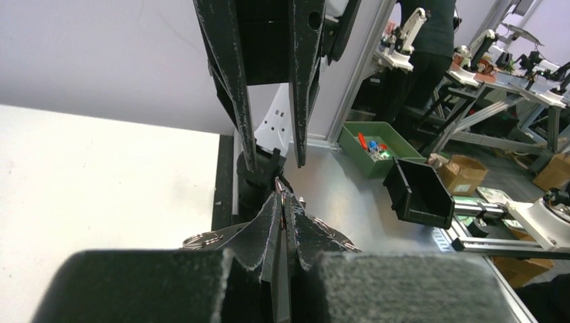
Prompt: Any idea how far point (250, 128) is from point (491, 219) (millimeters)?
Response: 886 millimeters

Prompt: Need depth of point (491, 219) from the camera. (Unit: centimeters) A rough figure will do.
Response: 81 centimeters

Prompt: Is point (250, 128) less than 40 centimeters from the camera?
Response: yep

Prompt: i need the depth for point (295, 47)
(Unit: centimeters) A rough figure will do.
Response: 16 centimeters

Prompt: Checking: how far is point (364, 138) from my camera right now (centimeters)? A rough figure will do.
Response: 95 centimeters

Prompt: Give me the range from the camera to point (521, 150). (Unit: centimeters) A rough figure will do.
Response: 330 centimeters

